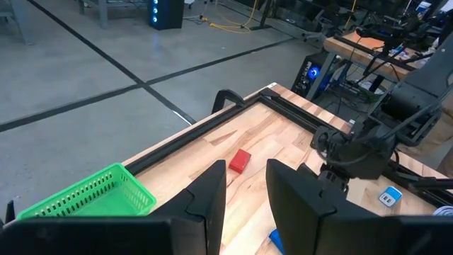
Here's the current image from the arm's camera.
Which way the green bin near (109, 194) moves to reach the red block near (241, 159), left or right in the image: right.
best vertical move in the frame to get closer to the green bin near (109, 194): down
